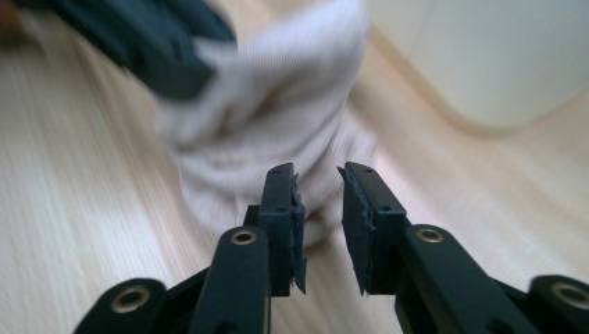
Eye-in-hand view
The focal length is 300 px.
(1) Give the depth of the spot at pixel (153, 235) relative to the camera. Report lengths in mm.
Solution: 111
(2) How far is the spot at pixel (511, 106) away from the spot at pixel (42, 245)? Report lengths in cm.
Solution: 19.1
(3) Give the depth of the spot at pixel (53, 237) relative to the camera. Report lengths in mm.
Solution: 109
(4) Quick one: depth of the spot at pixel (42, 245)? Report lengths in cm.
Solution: 10.8
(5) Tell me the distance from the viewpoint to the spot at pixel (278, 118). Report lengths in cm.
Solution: 9.3
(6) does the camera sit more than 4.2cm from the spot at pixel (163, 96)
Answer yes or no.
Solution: Yes.
